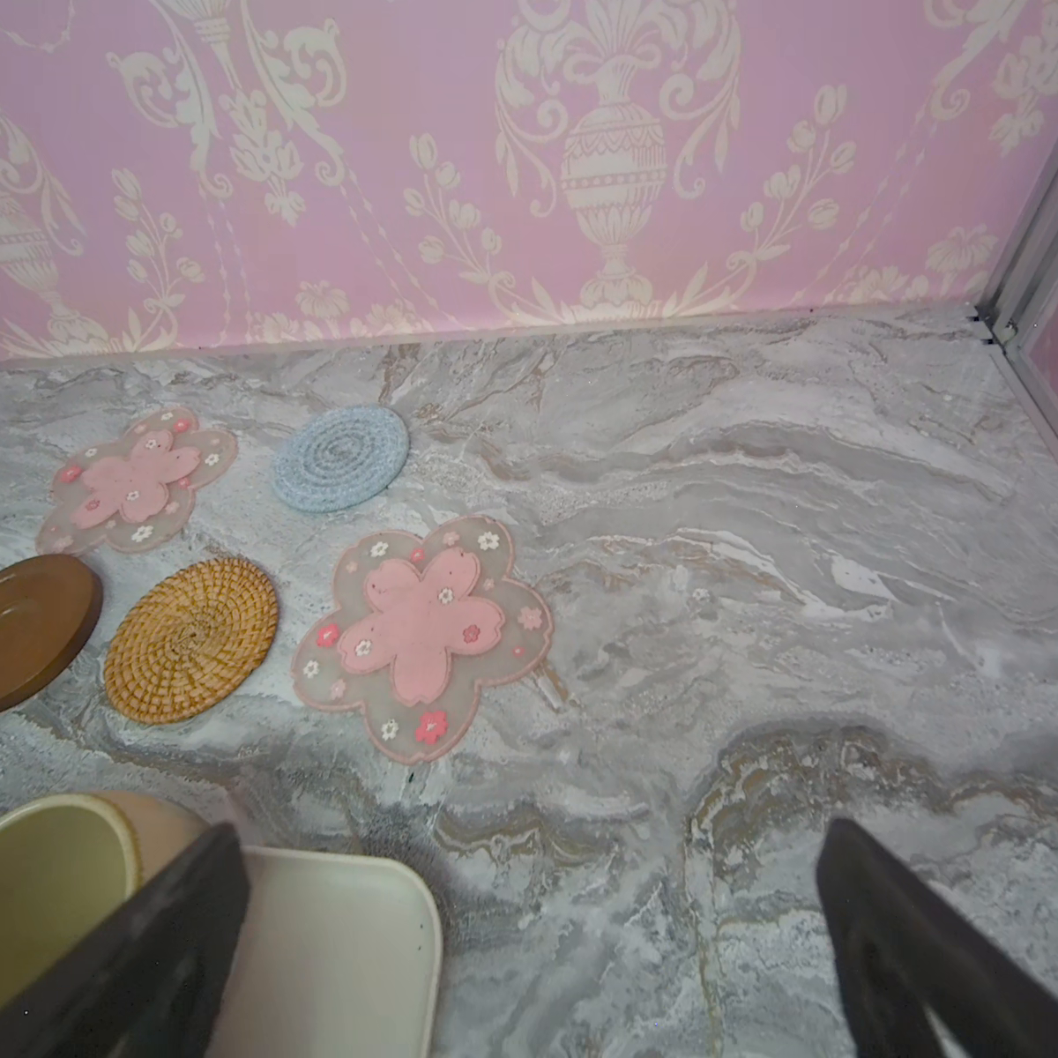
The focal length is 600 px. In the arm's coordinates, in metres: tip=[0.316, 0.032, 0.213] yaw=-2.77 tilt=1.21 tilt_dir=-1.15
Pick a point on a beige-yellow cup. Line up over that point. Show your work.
Beige-yellow cup: pixel (72, 853)
Where the gripper would land: (583, 999)
Error right in the picture: about -0.197 m
Error up in the picture: about 0.040 m
Picture right, in the arm's axes = (cos(yaw), sin(yaw)) = (cos(-2.77), sin(-2.77)) = (-0.932, -0.363)
Picture up, in the arm's axes = (-sin(yaw), cos(yaw)) = (0.363, -0.932)
Move = error right * picture right + error up * picture up = -0.197 * (-0.932, -0.363) + 0.040 * (0.363, -0.932) = (0.198, 0.034) m
New position = tip + move = (0.316, 0.032) + (0.198, 0.034) = (0.514, 0.066) m
Length of the move = sqrt(0.198^2 + 0.034^2) = 0.201 m
Lined up to begin with (within 0.02 m)? 0.201 >= 0.02, so no
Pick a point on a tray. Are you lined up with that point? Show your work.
Tray: pixel (337, 960)
Where the gripper would land: (583, 999)
Error right in the picture: about -0.106 m
Error up in the picture: about 0.014 m
Picture right, in the arm's axes = (cos(yaw), sin(yaw)) = (cos(-2.77), sin(-2.77)) = (-0.932, -0.363)
Picture up, in the arm's axes = (-sin(yaw), cos(yaw)) = (0.363, -0.932)
Move = error right * picture right + error up * picture up = -0.106 * (-0.932, -0.363) + 0.014 * (0.363, -0.932) = (0.104, 0.025) m
New position = tip + move = (0.316, 0.032) + (0.104, 0.025) = (0.420, 0.057) m
Length of the move = sqrt(0.104^2 + 0.025^2) = 0.107 m
Lined up (within 0.02 m)? 0.107 >= 0.02, so no
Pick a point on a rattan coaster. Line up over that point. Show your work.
Rattan coaster: pixel (196, 633)
Where the gripper would land: (583, 999)
Error right in the picture: about -0.231 m
Error up in the picture: about 0.176 m
Picture right, in the arm's axes = (cos(yaw), sin(yaw)) = (cos(-2.77), sin(-2.77)) = (-0.932, -0.363)
Picture up, in the arm's axes = (-sin(yaw), cos(yaw)) = (0.363, -0.932)
Move = error right * picture right + error up * picture up = -0.231 * (-0.932, -0.363) + 0.176 * (0.363, -0.932) = (0.279, -0.080) m
New position = tip + move = (0.316, 0.032) + (0.279, -0.080) = (0.595, -0.048) m
Length of the move = sqrt(0.279^2 + (-0.080)^2) = 0.290 m
Lined up to begin with (within 0.02 m)? 0.290 >= 0.02, so no
